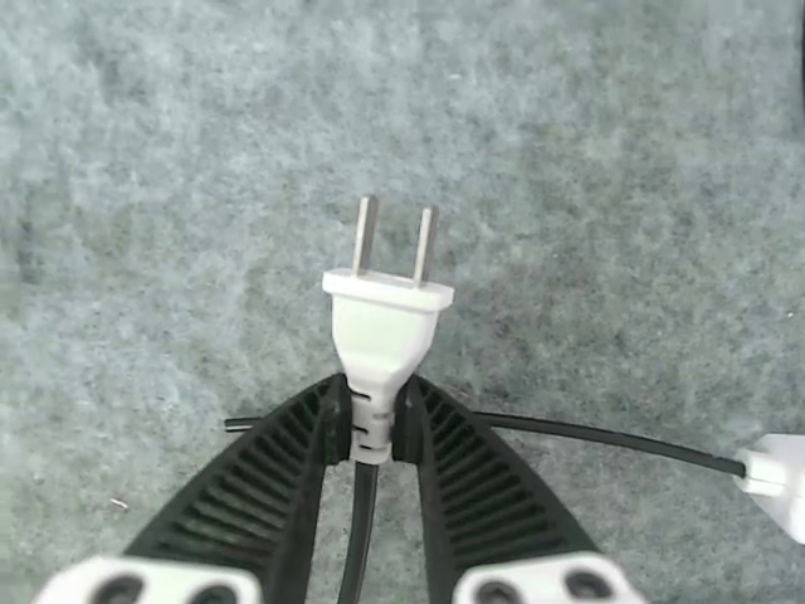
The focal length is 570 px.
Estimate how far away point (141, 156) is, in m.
0.14
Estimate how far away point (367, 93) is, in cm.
13.7
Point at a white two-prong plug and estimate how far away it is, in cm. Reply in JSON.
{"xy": [384, 321], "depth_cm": 11.2}
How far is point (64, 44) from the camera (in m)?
0.13
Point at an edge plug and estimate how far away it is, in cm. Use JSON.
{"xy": [779, 478], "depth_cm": 13.1}
